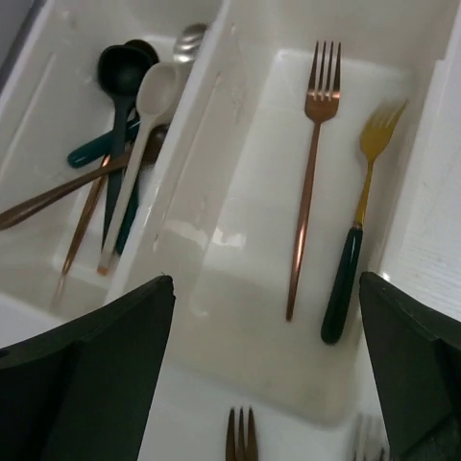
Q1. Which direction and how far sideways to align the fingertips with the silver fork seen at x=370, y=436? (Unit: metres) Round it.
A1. right by 0.07m

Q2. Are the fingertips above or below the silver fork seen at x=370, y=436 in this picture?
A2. above

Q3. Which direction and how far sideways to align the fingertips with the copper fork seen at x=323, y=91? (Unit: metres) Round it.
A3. right by 0.04m

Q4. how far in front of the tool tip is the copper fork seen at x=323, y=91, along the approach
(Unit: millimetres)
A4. 200mm

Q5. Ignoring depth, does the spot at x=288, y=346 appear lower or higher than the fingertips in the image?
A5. lower

